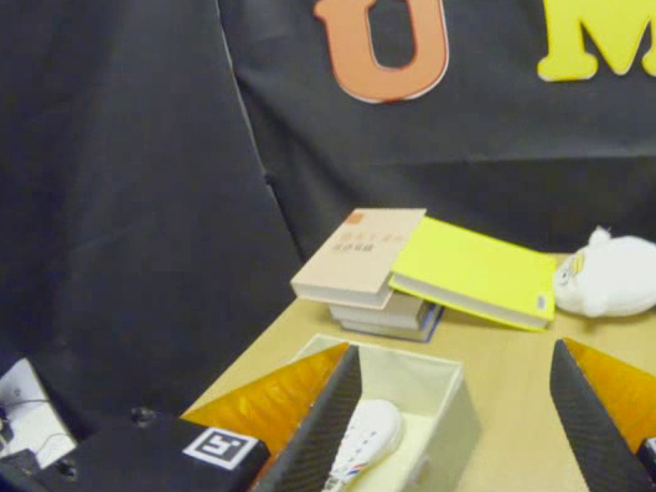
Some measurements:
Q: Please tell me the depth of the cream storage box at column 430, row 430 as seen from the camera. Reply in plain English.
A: The range from the camera to the cream storage box at column 430, row 430 is 30.3 cm.
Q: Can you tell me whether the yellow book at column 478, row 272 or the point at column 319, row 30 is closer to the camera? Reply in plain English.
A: For the yellow book at column 478, row 272 versus the point at column 319, row 30, closer to the camera is the yellow book at column 478, row 272.
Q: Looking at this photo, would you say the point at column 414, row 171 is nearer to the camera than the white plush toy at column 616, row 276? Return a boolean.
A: false
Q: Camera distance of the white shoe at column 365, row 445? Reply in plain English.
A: From the lens, the white shoe at column 365, row 445 is about 42.9 cm away.
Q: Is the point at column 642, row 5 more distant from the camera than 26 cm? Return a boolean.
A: true
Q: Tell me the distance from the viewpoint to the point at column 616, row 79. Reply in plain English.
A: Looking through the camera, the point at column 616, row 79 is about 50.3 cm away.
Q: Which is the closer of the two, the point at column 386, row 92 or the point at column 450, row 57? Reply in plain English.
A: For the point at column 386, row 92 versus the point at column 450, row 57, closer to the camera is the point at column 450, row 57.
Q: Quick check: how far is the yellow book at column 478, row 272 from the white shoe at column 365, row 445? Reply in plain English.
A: Measured point to point, the yellow book at column 478, row 272 and the white shoe at column 365, row 445 are 34.4 cm apart.
